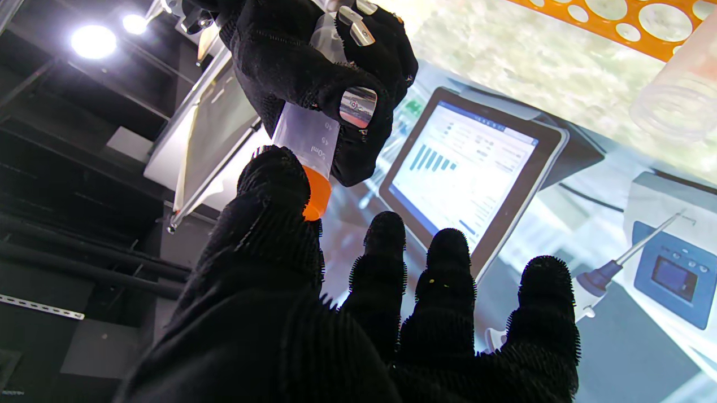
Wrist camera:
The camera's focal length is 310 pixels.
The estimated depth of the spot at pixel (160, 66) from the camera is 427 cm.
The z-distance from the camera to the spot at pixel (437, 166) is 81 cm.
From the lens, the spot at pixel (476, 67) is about 61 cm away.
